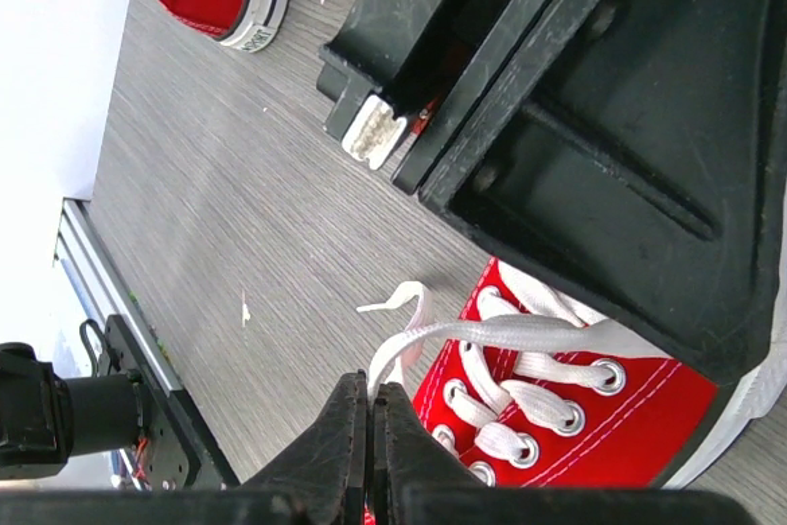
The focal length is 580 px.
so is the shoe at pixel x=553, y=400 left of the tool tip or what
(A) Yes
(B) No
(B) No
